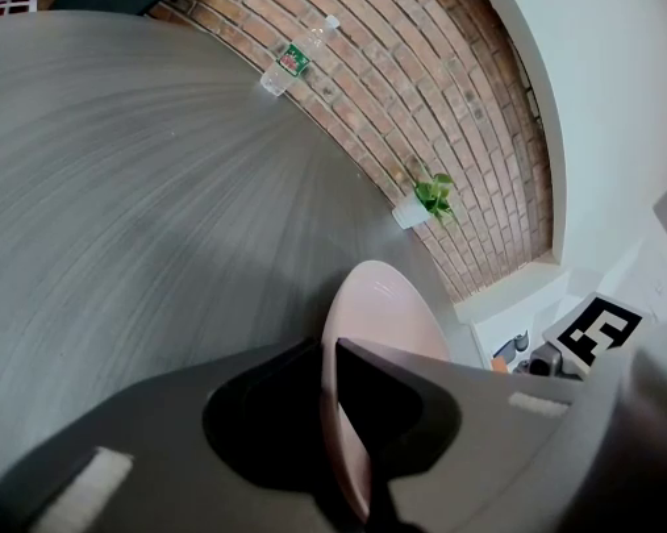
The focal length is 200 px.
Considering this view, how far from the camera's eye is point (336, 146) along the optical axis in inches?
20.77

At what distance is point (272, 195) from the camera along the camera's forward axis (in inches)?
7.06

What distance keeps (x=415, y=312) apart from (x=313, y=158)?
302 mm

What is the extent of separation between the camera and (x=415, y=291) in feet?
0.82

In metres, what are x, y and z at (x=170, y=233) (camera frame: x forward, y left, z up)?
(0.090, 0.091, 0.016)

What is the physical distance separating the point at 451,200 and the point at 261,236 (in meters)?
0.82

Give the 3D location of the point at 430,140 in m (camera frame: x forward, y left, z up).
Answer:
(0.548, -0.332, 0.416)

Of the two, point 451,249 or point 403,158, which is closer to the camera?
point 403,158

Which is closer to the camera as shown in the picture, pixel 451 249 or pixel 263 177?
pixel 263 177

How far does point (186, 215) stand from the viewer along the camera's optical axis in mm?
101

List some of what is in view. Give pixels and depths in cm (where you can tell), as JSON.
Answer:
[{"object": "plate", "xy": [382, 308], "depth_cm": 21.5}, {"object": "plastic bottle", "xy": [292, 54]}]

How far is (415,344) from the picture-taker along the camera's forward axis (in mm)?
243

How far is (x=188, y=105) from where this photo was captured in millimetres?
134

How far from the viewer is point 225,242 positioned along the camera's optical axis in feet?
0.39

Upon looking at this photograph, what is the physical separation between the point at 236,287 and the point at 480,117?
33.03 inches

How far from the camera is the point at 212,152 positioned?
139mm

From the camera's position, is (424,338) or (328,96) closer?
(424,338)

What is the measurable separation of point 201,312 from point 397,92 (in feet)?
2.28
